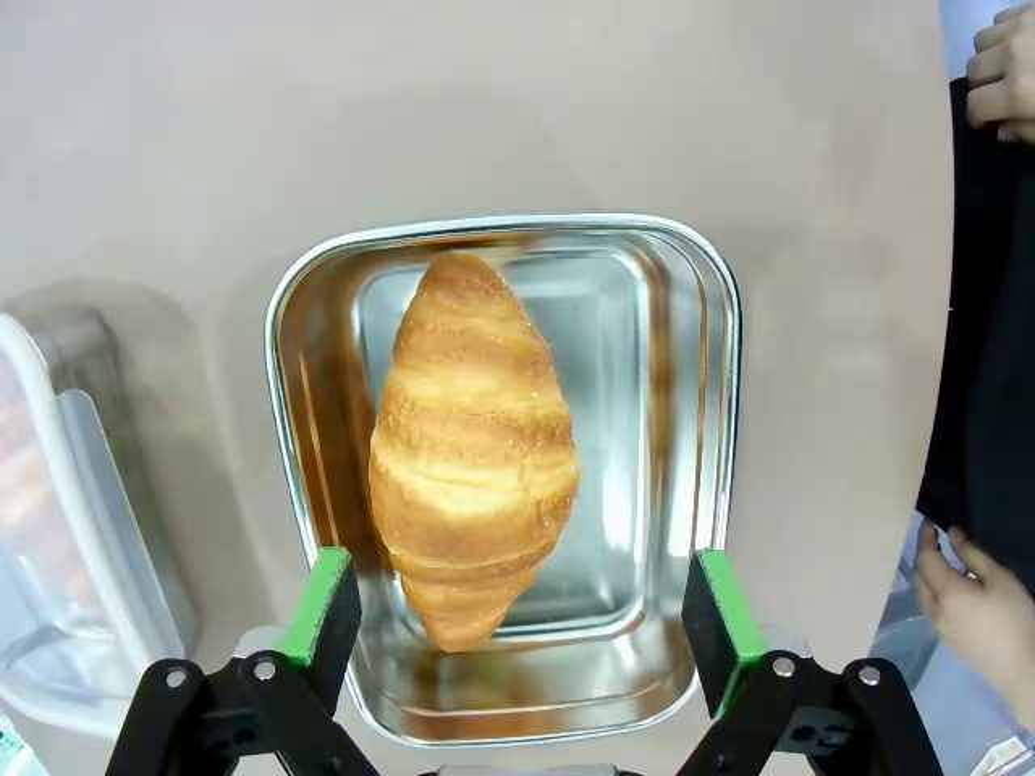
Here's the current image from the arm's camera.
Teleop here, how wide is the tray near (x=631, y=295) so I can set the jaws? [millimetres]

approximately 129 millimetres

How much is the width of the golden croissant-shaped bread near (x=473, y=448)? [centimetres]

approximately 6.5 centimetres

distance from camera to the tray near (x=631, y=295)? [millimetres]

approximately 196 millimetres

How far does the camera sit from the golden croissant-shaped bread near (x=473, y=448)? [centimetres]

approximately 16.6 centimetres

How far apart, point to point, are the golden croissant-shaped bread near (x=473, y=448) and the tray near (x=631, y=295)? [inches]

approximately 3.1 inches

